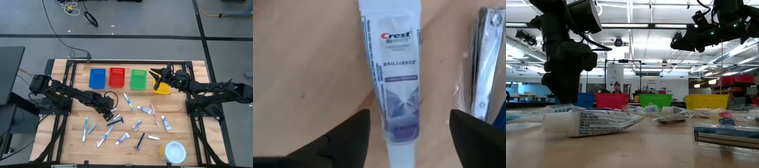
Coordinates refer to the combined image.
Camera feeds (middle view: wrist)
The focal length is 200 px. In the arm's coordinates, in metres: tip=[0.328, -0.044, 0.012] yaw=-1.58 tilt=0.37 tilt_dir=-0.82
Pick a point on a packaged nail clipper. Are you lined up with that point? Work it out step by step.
Packaged nail clipper: at (484, 65)
Going straight down, the gripper lands at: (411, 119)
Error right in the picture ≈ 0.052 m
Error up in the picture ≈ 0.029 m
Picture right, in the arm's axes = (cos(yaw), sin(yaw)) = (cos(-1.58), sin(-1.58)) = (-0.009, -1.000)
Picture up, in the arm's axes = (-sin(yaw), cos(yaw)) = (1.000, -0.009)
Move = error right × picture right + error up × picture up = 0.052 × (-0.009, -1.000) + 0.029 × (1.000, -0.009) = (0.029, -0.052) m
Goal = tip + move = (0.328, -0.044) + (0.029, -0.052) = (0.357, -0.096) m
Length of the move = √(0.029² + (-0.052)²) = 0.060 m
Lined up (within 0.02 m)? 0.060 ≥ 0.02, so no
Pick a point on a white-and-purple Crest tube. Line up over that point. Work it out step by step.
White-and-purple Crest tube: at (391, 77)
Going straight down, the gripper lands at: (411, 119)
Error right in the picture ≈ -0.011 m
Error up in the picture ≈ 0.023 m
Picture right, in the arm's axes = (cos(yaw), sin(yaw)) = (cos(-1.58), sin(-1.58)) = (-0.009, -1.000)
Picture up, in the arm's axes = (-sin(yaw), cos(yaw)) = (1.000, -0.009)
Move = error right × picture right + error up × picture up = -0.011 × (-0.009, -1.000) + 0.023 × (1.000, -0.009) = (0.023, 0.011) m
Goal = tip + move = (0.328, -0.044) + (0.023, 0.011) = (0.351, -0.033) m
Length of the move = √(0.023² + 0.011²) = 0.025 m
Already lined up (within 0.02 m)? 0.025 ≥ 0.02, so no
